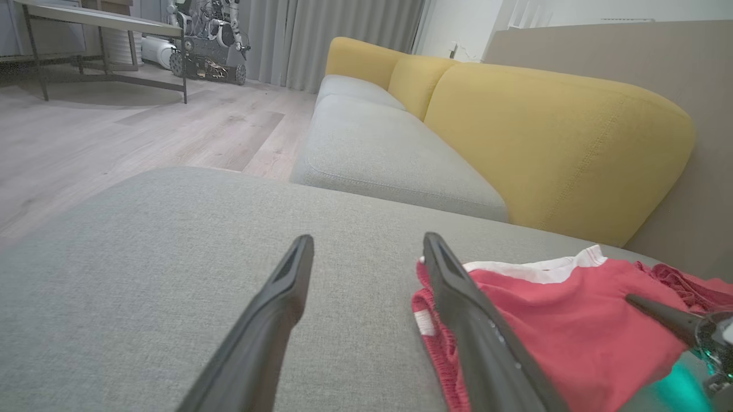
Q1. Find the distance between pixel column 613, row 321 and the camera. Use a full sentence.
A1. The distance between the camera and pixel column 613, row 321 comes out to 264 mm.

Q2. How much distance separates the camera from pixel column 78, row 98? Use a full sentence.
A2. Along the camera's viewing axis, pixel column 78, row 98 is 1522 mm out.

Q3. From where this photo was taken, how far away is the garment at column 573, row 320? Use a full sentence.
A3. The garment at column 573, row 320 is at a depth of 257 mm.

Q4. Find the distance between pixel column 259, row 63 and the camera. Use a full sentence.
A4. From where the picture was taken, pixel column 259, row 63 is about 3232 mm away.

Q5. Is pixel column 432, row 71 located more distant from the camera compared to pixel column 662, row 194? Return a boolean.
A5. True

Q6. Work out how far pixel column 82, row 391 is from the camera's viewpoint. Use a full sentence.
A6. The z-distance from the camera to pixel column 82, row 391 is 157 mm.

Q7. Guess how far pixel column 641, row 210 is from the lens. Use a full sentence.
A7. The distance between the lens and pixel column 641, row 210 is 670 mm.

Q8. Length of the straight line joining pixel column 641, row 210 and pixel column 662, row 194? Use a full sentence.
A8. The segment joining pixel column 641, row 210 and pixel column 662, row 194 has a length of 58 mm.

